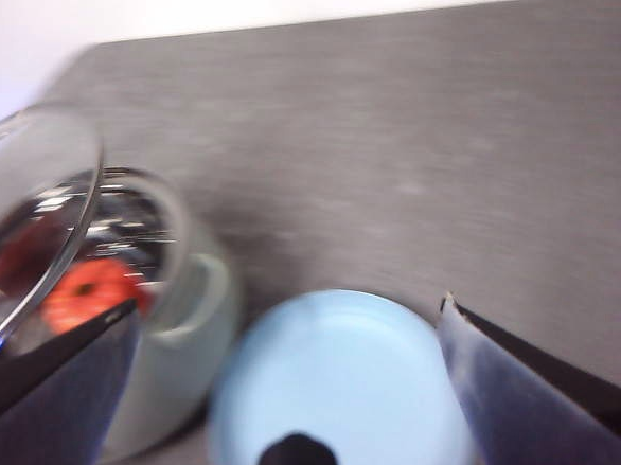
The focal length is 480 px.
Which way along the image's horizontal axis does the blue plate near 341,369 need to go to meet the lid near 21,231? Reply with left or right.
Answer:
left
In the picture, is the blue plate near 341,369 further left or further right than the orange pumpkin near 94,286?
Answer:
right
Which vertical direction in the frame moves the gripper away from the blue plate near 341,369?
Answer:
up
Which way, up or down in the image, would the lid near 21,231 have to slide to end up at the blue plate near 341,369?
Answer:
down
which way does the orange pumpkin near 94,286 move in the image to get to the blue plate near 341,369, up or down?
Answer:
down
